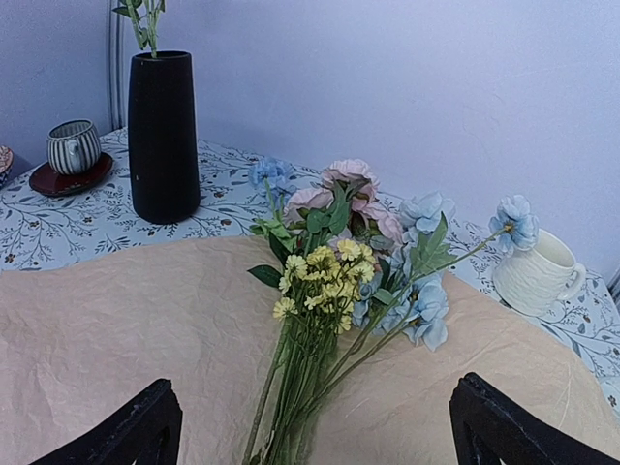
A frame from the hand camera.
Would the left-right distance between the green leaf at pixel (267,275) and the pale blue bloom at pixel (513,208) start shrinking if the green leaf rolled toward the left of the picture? No.
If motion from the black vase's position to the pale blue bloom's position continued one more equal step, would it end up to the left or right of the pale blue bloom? Right.
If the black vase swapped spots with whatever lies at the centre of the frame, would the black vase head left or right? Right.
